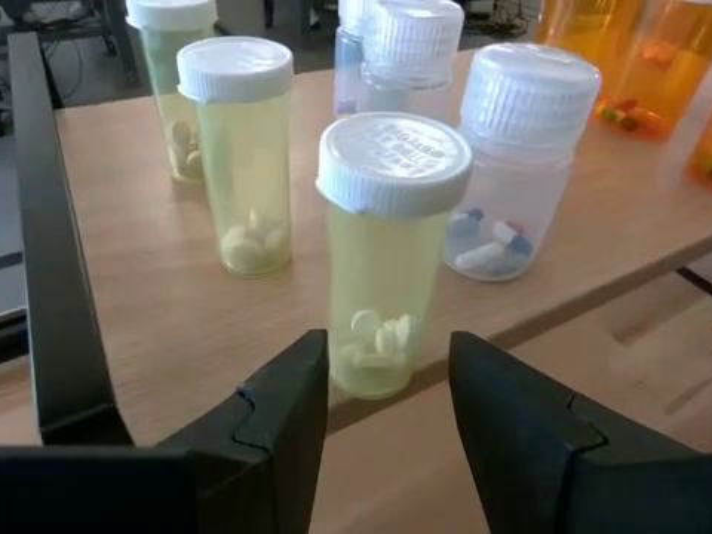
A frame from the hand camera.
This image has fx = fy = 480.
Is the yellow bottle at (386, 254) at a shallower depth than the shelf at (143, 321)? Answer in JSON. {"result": true}
